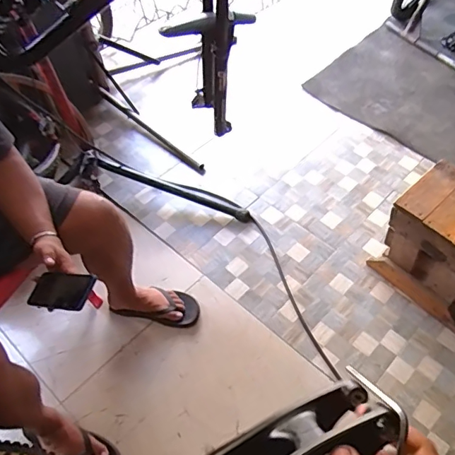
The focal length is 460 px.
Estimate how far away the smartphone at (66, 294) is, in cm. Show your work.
Opposite edges: (32, 290), (95, 294)
Real size across the line of sight ~ 13.3 cm
Size in the image = sqrt((95 - 32)**2 + (294 - 290)**2) = 63 px
Distance = focal length * real size / size in the image = 460 * 13.3 / 63 = 97.1 cm
